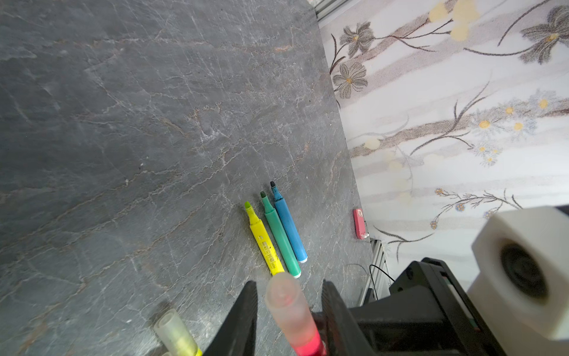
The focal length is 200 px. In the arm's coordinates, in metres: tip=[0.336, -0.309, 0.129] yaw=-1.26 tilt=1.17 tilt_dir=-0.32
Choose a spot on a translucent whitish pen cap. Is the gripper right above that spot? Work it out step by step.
Translucent whitish pen cap: at (170, 329)
Where the gripper would land: (287, 290)
Offset right in the image ≈ 0.004 m
Offset up in the image ≈ -0.031 m
Image right, in the arm's axes = (cos(yaw), sin(yaw)) = (cos(-1.26), sin(-1.26)) = (0.306, -0.952)
Image up, in the arm's axes = (-sin(yaw), cos(yaw)) = (0.952, 0.306)
Move = offset right · image right + offset up · image up = 0.004 · (0.306, -0.952) + (-0.031) · (0.952, 0.306) = (-0.028, -0.013) m
New position = tip + move = (0.336, -0.309) + (-0.028, -0.013) = (0.308, -0.322) m
Length of the move = √((-0.028)² + (-0.013)²) = 0.031 m
Lined up (within 0.02 m)? 0.031 ≥ 0.02, so no
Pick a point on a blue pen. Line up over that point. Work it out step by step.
Blue pen: at (281, 206)
Where the gripper would land: (287, 290)
Offset right in the image ≈ 0.123 m (measured in the arm's xy plane; from this camera angle, the point appears left of the landing spot)
Offset up in the image ≈ 0.074 m
Image right, in the arm's axes = (cos(yaw), sin(yaw)) = (cos(-1.26), sin(-1.26)) = (0.306, -0.952)
Image up, in the arm's axes = (-sin(yaw), cos(yaw)) = (0.952, 0.306)
Move = offset right · image right + offset up · image up = 0.123 · (0.306, -0.952) + 0.074 · (0.952, 0.306) = (0.108, -0.094) m
New position = tip + move = (0.336, -0.309) + (0.108, -0.094) = (0.444, -0.403) m
Length of the move = √(0.108² + (-0.094)²) = 0.143 m
Lined up to begin with (within 0.02 m)? 0.143 ≥ 0.02, so no
